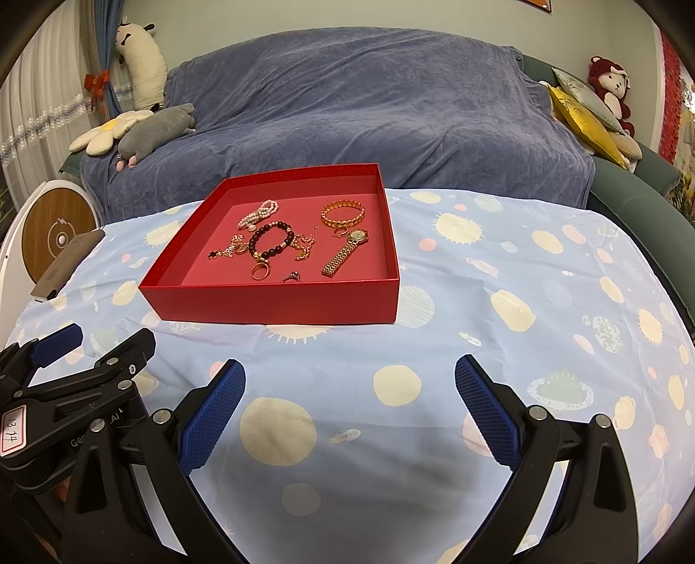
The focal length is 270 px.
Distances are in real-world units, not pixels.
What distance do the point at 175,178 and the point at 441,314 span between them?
990 millimetres

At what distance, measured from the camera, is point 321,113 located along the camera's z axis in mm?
913

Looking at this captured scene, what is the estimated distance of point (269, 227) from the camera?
1.100 feet

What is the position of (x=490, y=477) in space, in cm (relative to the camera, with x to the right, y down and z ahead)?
(9.4, 12.8, 12.1)

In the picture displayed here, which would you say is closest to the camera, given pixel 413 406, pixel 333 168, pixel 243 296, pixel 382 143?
pixel 413 406

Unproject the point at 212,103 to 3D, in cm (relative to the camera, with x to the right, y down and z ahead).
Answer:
(-72.3, -95.3, 105.8)

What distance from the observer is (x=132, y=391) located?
75mm

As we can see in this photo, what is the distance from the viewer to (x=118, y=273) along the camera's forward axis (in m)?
0.29

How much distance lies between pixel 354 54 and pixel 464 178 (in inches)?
31.53

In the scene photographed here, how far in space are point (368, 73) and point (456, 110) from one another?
0.42 m

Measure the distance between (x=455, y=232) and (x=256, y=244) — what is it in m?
0.25

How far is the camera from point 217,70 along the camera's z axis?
3.265ft

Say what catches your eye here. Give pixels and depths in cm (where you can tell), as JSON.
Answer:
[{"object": "gold ring", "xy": [261, 271]}, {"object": "dark bead bracelet", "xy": [270, 239]}, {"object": "shallow red box", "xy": [278, 304], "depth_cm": 20.3}, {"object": "gold watch", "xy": [345, 252], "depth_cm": 28.3}, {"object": "gold bangle", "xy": [343, 213]}, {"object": "silver ring", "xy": [292, 276]}]

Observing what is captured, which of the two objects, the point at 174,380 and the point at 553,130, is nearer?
the point at 174,380

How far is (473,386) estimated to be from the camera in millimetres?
85

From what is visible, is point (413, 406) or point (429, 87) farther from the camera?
point (429, 87)

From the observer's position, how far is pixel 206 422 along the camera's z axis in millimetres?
67

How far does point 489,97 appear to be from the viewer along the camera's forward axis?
34.66 inches
